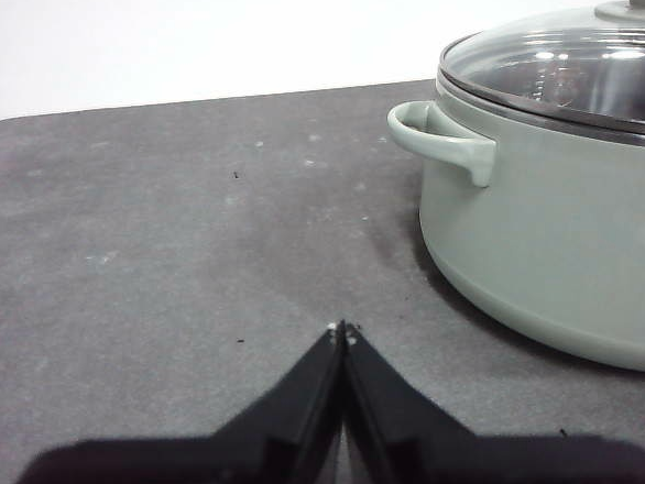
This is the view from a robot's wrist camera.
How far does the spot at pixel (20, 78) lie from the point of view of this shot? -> 68.6 cm.
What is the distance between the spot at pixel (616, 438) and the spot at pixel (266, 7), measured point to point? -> 65.9 cm.
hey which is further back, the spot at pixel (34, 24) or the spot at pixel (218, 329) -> The spot at pixel (34, 24).
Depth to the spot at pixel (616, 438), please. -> 23.5 cm.
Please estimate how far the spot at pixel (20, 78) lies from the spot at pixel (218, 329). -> 57.0 cm.
